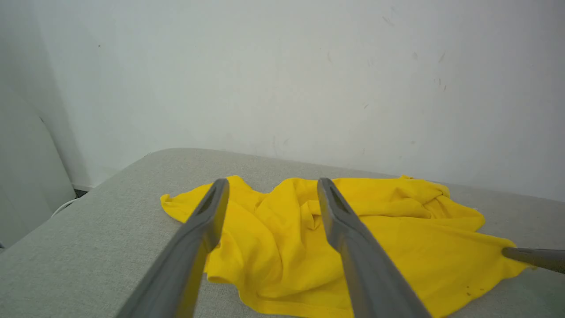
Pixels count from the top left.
How much distance separates the camera from the spot at <512, 146>? Tell me briefly.
=> Estimated at 560 millimetres.
Distance of the pale wall seen at <283, 79> from the lens? Tell me briefly.
=> Depth: 569 millimetres.
Could you estimate how far the spot at <459, 197> is from the camera? Tell me briefly.
=> Estimated at 403 millimetres.
What's the distance to the spot at <265, 212> from the camera position? Tell me briefly.
=> Estimated at 268 millimetres.
Which has more distance from the camera: the spot at <484, 166> or the spot at <186, 188>? Tell me briefly.
=> It's the spot at <484, 166>.
Tell me how far into the scene the spot at <332, 272> sits, measured from the camera. Tell me briefly.
=> 218 millimetres from the camera.
How far off is the spot at <322, 244> from whoever took this picture? Tell me briefly.
=> Somewhere near 248 millimetres.
what's the real distance the spot at <265, 212> to the pale wall seen at <283, 79>
Tell me briefly.
=> Somewhere around 403 millimetres.
